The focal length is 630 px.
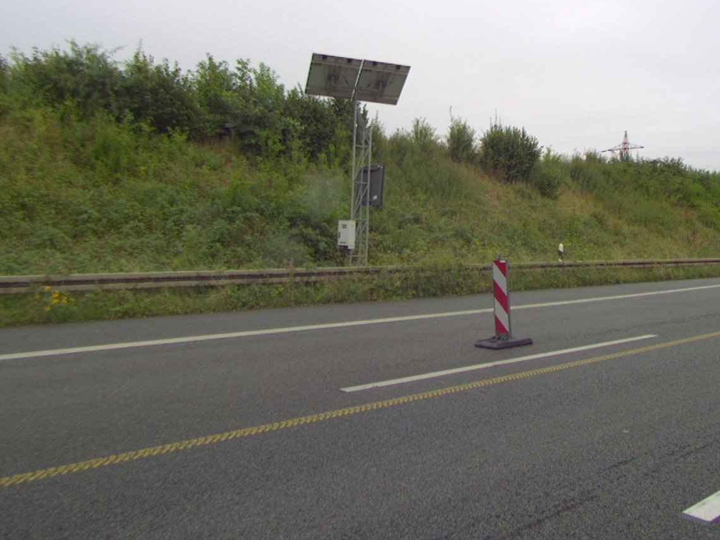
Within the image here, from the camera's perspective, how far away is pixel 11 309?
11.0m

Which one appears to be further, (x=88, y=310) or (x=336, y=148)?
(x=336, y=148)

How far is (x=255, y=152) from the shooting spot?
75.5 ft

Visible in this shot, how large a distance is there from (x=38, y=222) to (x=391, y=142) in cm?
1625

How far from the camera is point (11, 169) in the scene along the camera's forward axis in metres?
17.3

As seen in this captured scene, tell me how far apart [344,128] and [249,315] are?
596 inches

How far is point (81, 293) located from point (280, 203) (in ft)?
27.3

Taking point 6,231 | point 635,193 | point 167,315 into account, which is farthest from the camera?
point 635,193

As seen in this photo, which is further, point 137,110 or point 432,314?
point 137,110

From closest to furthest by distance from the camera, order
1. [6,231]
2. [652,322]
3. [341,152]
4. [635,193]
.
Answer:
[652,322], [6,231], [341,152], [635,193]

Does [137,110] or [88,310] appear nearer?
[88,310]

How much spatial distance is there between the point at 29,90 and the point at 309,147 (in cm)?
954

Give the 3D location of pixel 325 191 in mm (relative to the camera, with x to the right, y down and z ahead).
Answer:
(-1072, -2436, 20184)

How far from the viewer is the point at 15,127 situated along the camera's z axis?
60.6ft

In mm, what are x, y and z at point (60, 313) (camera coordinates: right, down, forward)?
(-5035, 696, 11070)

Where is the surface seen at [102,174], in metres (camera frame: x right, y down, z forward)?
(-7.37, -2.66, 18.57)

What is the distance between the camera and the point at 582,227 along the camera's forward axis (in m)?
29.0

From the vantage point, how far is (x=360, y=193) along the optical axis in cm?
1781

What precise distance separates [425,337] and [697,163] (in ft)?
149

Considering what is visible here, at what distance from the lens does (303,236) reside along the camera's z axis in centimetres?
1920

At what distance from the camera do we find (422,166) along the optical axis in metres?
27.0

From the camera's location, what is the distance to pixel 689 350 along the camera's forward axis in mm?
8130

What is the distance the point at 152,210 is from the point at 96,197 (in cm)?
152
